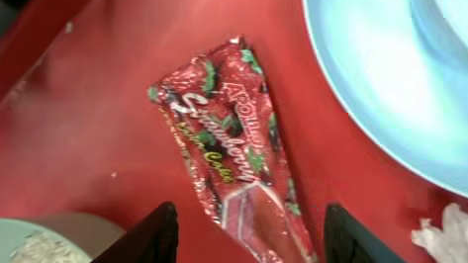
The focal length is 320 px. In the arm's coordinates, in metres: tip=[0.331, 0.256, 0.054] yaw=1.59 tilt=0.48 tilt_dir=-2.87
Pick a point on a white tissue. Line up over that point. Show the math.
White tissue: pixel (456, 241)
Going straight down, the gripper lands at: (264, 180)
Gap right in the image ≈ 0.080 m
Gap up in the image ≈ -0.022 m
Image right, in the arm's axes = (cos(yaw), sin(yaw)) = (cos(1.59), sin(1.59)) = (-0.019, 1.000)
Image up, in the arm's axes = (-sin(yaw), cos(yaw)) = (-1.000, -0.019)
Move = gap right · image right + gap up · image up = 0.080 · (-0.019, 1.000) + (-0.022) · (-1.000, -0.019) = (0.020, 0.080) m
Target = tip + move = (0.331, 0.256) + (0.020, 0.080) = (0.351, 0.336) m
Distance to move = √(0.020² + 0.080²) = 0.082 m
Lined up before the move (within 0.02 m)? 0.082 ≥ 0.02, so no
